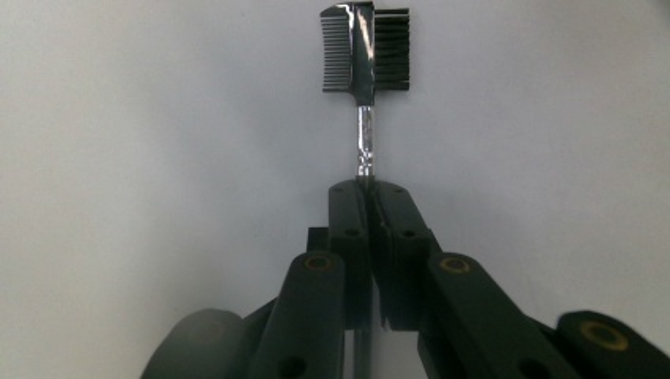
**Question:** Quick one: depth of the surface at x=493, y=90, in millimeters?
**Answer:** I'd estimate 101 mm.

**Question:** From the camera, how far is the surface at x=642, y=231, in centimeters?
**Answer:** Depth: 10.1 cm.

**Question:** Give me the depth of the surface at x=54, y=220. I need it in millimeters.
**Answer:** That's 123 mm.

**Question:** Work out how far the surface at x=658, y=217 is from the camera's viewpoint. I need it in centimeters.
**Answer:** Depth: 10.0 cm.

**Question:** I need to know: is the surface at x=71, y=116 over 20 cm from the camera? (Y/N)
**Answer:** N

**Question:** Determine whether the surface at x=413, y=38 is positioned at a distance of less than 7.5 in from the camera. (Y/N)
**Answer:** Y

